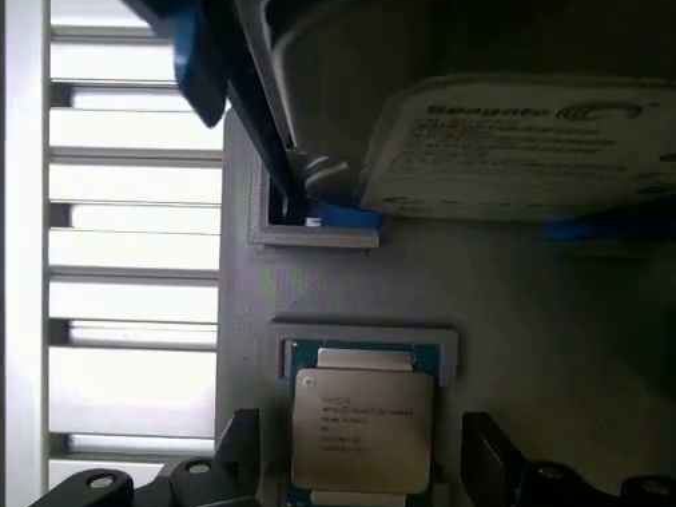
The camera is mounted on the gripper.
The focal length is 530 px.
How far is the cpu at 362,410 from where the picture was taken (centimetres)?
16 cm
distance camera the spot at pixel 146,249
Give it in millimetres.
176 mm
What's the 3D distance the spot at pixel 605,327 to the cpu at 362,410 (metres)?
0.08 m
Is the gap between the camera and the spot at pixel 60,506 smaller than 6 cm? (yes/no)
No
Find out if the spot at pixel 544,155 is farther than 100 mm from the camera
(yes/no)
No
